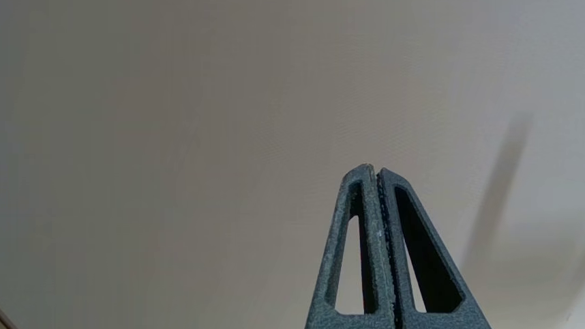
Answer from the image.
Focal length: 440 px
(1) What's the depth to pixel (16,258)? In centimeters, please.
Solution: Pixel (16,258) sits about 61.6 centimeters away.
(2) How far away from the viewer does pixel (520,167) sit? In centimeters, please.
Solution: The depth is 50.1 centimeters.
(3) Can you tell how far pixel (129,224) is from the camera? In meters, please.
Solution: Close to 0.572 meters.
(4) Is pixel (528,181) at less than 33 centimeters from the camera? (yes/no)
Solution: no
